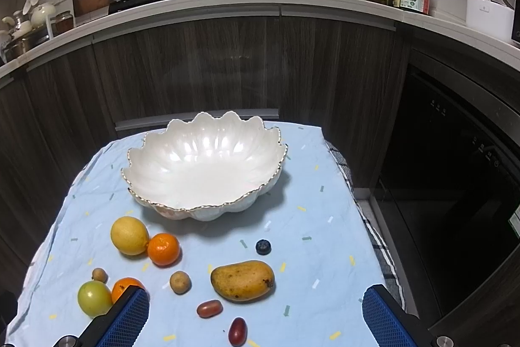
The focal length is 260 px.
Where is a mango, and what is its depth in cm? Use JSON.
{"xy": [243, 280], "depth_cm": 29.0}
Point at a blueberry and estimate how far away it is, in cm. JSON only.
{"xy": [263, 246], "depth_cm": 35.1}
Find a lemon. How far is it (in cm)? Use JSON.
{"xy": [130, 236], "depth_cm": 32.7}
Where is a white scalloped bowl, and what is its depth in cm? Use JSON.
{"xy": [205, 173], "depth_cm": 47.9}
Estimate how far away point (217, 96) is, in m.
0.756
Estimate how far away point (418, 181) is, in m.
0.670
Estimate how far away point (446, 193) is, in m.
0.544
